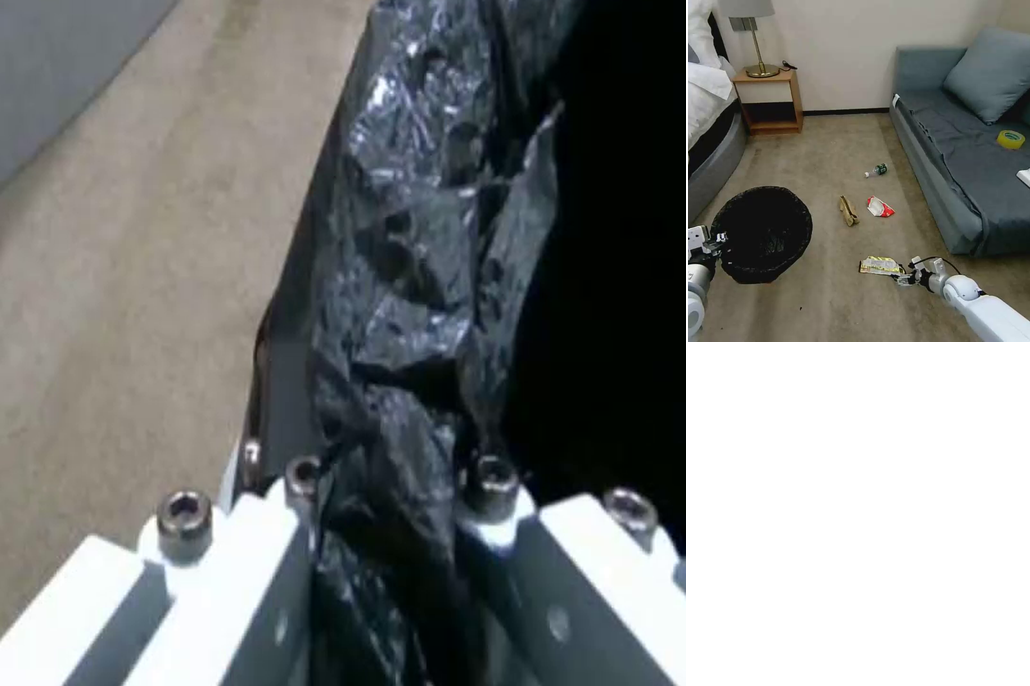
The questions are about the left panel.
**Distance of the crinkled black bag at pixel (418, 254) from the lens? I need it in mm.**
108 mm, roughly.

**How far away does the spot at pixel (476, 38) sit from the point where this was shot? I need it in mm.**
Its depth is about 124 mm.

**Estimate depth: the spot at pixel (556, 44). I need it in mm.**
Roughly 137 mm.

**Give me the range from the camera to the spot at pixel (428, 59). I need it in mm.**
Maybe 121 mm.

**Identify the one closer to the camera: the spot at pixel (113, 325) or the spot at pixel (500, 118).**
The spot at pixel (500, 118).

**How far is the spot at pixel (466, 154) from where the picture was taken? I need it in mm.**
Roughly 120 mm.

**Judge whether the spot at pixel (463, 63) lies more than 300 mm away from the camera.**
No

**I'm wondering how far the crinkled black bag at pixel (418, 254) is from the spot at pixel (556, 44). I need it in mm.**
Looks like 57 mm.

